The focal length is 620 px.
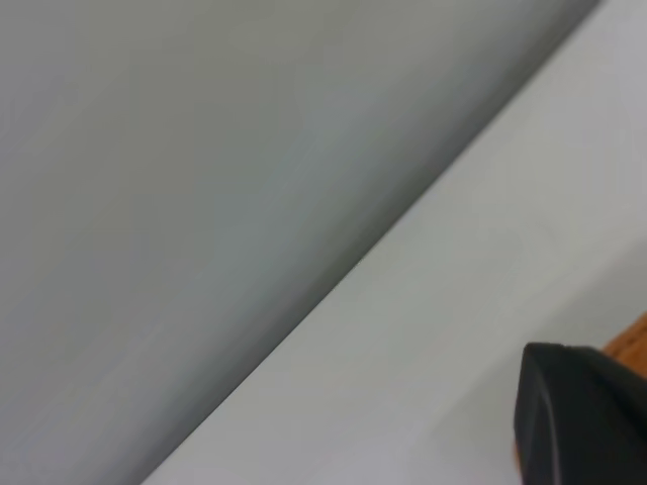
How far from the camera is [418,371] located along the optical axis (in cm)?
64.5

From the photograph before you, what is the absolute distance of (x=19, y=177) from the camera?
50.1cm

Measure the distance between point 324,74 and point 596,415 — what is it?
21.85 inches

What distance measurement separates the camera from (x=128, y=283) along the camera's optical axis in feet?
2.040

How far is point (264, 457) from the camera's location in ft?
2.234

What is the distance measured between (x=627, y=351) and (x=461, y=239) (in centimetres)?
26.0

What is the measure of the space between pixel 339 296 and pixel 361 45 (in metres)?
0.282

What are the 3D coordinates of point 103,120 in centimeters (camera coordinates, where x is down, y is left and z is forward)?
(-10.7, 18.7, 51.6)

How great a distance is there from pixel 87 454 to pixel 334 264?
36.1cm

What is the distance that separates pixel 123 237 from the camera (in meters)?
0.590

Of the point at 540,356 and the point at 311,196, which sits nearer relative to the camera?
the point at 540,356

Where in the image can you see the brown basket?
[634,335]

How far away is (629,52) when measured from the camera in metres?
0.698

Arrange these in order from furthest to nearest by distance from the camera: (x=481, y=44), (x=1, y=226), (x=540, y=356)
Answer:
1. (x=481, y=44)
2. (x=1, y=226)
3. (x=540, y=356)

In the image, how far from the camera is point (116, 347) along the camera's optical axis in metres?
0.658

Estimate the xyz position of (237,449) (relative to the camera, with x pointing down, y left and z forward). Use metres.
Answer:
(0.225, 0.105, 0.700)

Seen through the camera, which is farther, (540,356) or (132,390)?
(132,390)

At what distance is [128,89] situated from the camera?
51.4 cm
